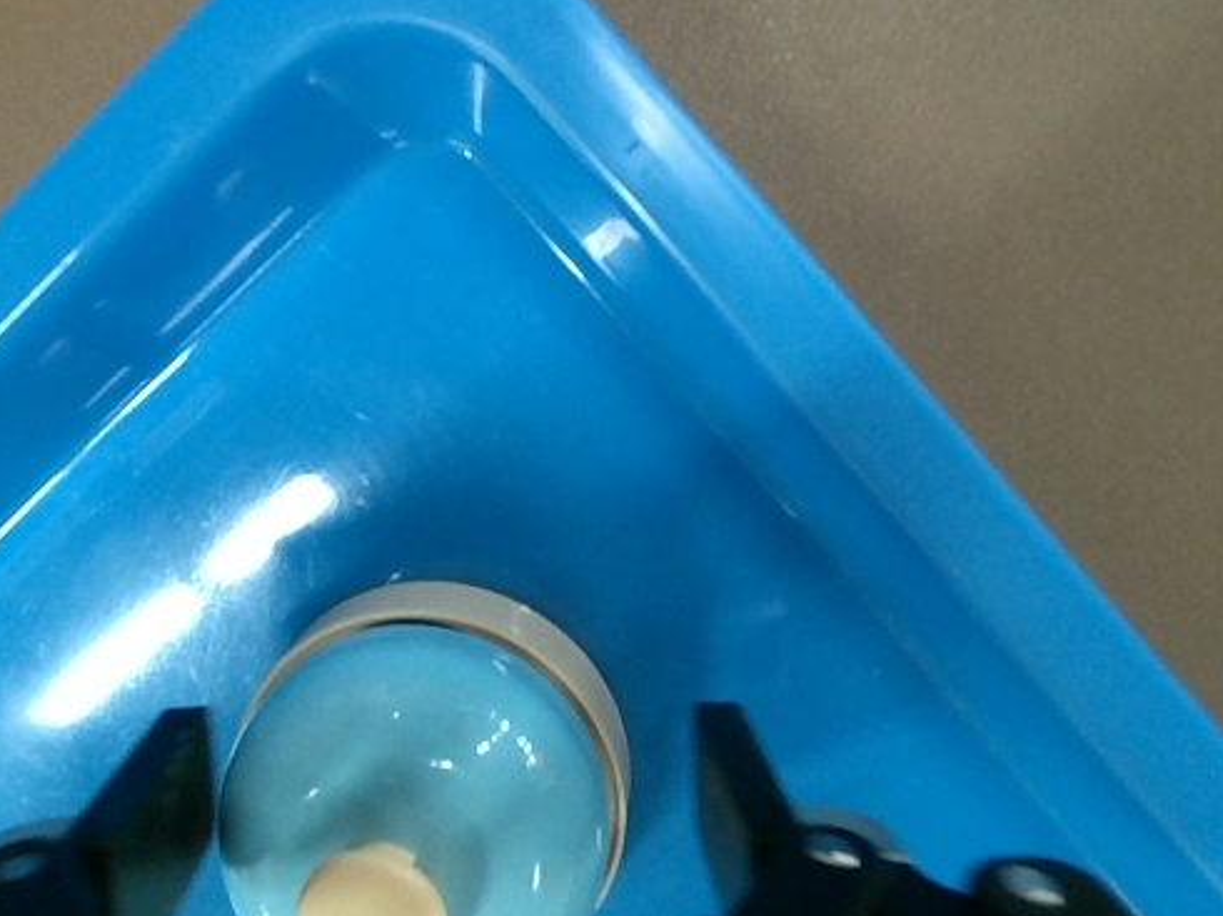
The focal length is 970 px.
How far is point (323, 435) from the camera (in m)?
0.166
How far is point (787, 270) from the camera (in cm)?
12.1
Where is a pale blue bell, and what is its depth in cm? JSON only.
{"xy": [425, 779], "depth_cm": 13.8}
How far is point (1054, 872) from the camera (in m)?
0.100
